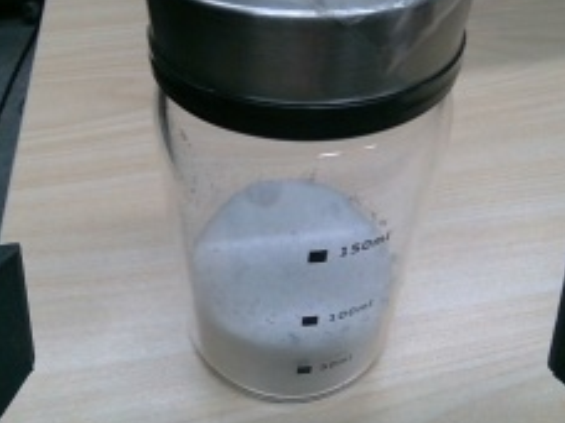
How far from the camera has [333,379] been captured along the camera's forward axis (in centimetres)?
17.7

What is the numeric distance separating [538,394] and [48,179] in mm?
223

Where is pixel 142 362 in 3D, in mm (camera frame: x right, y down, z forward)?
(-50, 54, 189)

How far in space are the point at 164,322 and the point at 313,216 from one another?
0.095 metres

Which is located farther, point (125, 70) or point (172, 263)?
point (125, 70)

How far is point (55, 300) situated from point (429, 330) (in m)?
0.144

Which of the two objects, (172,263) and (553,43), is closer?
(172,263)

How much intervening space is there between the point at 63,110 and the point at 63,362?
0.157 meters

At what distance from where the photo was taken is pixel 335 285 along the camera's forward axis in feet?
0.486

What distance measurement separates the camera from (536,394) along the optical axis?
0.185 m

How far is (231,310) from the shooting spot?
157 mm

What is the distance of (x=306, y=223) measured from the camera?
0.134 meters

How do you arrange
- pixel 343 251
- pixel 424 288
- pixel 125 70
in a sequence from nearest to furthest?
pixel 343 251, pixel 424 288, pixel 125 70

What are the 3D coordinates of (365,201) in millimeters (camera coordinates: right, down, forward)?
(20, -2, 134)

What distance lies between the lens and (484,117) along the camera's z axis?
29.3cm

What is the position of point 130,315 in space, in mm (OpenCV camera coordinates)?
(-59, 40, 202)

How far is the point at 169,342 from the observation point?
0.637ft

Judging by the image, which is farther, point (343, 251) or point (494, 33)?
point (494, 33)

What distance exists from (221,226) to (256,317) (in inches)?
1.28

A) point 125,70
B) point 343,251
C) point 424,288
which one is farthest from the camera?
point 125,70

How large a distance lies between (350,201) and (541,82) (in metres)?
0.237

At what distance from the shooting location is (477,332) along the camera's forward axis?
20.1 cm

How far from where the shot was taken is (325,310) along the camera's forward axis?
154 mm
